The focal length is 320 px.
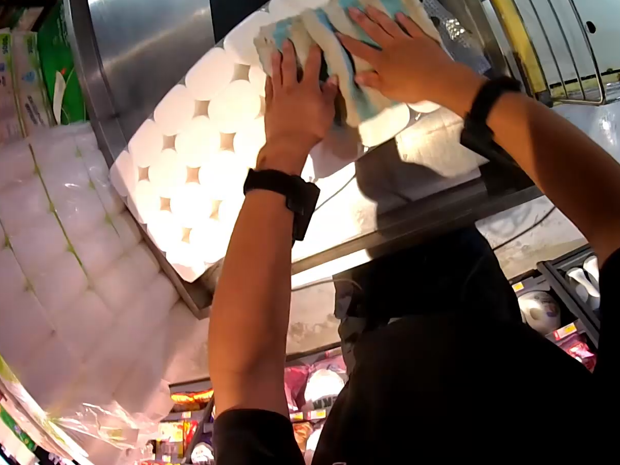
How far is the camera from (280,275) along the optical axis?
29.1 cm

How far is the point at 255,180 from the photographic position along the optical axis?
0.313 meters

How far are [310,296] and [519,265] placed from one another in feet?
3.424

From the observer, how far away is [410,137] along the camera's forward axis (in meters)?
0.518

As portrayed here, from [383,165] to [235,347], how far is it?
0.427 meters

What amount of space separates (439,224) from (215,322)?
42.2 cm

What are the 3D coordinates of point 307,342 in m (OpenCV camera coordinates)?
(-0.025, 0.585, 1.611)

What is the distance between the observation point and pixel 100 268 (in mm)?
520

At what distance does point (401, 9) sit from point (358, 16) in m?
0.060

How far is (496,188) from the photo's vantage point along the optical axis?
0.499m

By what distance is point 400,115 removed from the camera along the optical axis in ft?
1.308

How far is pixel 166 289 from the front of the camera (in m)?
0.649

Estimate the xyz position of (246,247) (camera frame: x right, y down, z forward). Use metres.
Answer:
(-0.059, 0.014, 0.289)

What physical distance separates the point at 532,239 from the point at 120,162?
60.00 inches

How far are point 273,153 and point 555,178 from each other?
27.5 cm

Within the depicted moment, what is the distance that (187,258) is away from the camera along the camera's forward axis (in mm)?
560

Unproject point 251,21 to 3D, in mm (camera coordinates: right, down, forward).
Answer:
(-100, -305, 379)

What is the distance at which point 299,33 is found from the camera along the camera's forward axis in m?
0.369
